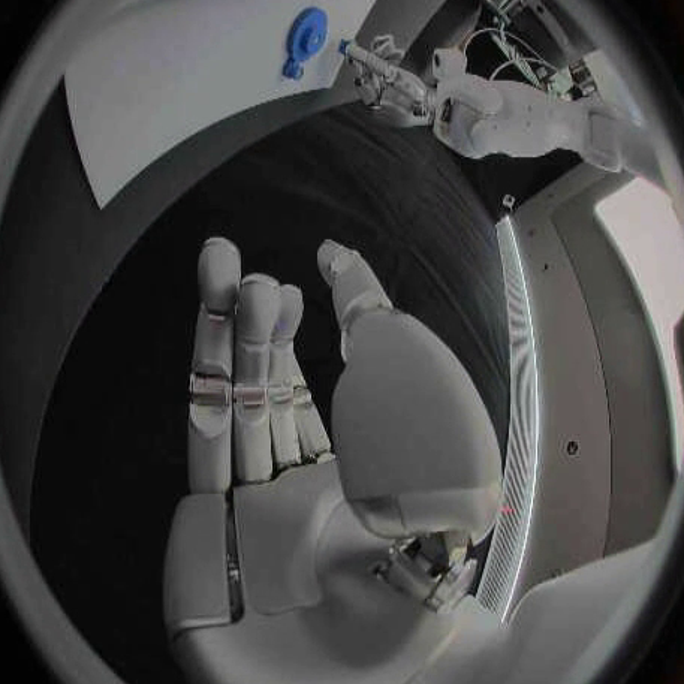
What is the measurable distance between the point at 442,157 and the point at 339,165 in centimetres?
166.0

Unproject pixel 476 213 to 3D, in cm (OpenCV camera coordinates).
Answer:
(160.7, -122.4, 192.5)

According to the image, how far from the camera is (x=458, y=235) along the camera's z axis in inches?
58.67

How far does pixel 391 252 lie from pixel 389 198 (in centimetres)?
32.6

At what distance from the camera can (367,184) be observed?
99.7 centimetres

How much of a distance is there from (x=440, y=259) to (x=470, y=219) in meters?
1.042

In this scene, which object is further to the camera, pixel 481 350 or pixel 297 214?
pixel 481 350

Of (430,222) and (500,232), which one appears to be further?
(500,232)

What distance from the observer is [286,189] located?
0.731 metres

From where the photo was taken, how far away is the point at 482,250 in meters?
1.754

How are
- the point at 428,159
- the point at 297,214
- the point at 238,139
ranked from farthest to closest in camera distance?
the point at 428,159 → the point at 297,214 → the point at 238,139

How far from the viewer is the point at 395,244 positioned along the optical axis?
3.350 feet

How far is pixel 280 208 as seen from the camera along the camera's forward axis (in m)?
0.703

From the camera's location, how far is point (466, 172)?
7.013ft

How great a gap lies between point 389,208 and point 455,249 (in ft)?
2.344

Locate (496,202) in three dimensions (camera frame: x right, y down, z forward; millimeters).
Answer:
(2334, -1679, 2274)

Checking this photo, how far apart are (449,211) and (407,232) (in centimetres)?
78.1

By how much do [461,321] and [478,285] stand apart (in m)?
0.531

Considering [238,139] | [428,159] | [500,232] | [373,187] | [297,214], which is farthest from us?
[500,232]

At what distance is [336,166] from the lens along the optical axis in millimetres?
906

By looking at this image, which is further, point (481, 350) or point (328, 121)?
point (481, 350)

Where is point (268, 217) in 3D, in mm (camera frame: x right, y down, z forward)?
(-269, -370, 670)

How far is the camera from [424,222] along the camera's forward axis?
122.4 cm
